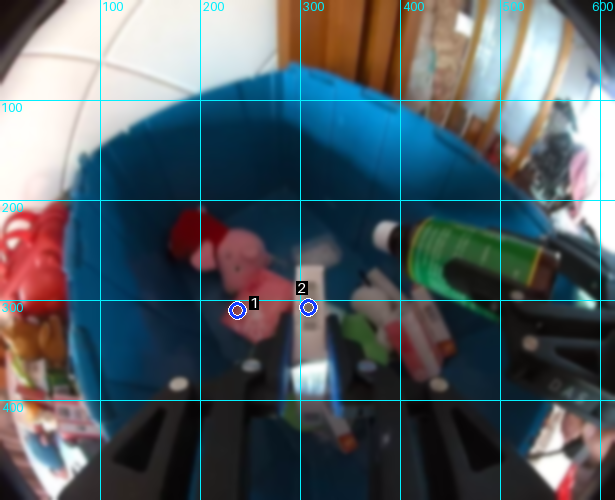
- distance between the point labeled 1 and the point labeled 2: 9.7 inches
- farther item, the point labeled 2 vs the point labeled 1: the point labeled 1
